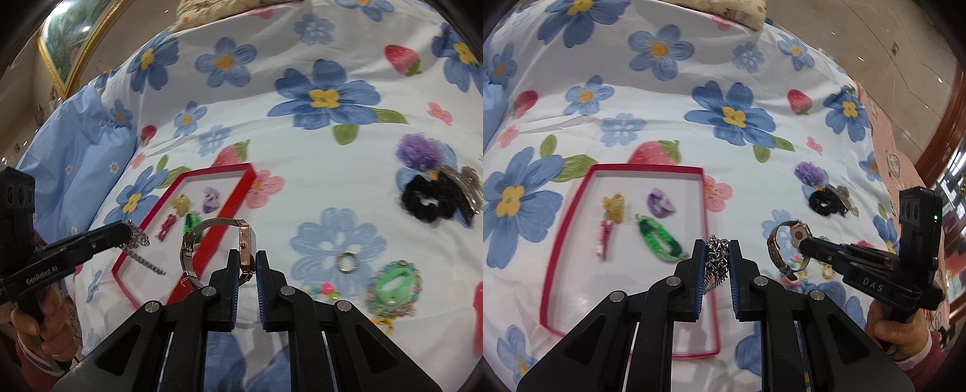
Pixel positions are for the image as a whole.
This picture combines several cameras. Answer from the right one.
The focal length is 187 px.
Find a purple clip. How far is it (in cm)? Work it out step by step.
Location: (661, 203)
Edge pixels: (649, 211), (668, 197)
Span in pixels = √((668 - 649)² + (211 - 197)²) = 24 px
Actual span ≈ 3.6 cm
Depth = focal length · actual span / span in pixels = 187 · 3.6 / 24 = 28.1 cm
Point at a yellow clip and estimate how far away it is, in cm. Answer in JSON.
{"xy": [613, 208], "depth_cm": 24.5}
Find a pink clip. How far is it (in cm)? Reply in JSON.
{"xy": [604, 238], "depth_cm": 21.9}
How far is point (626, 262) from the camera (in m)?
0.216
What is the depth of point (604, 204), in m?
0.241
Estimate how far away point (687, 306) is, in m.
0.065
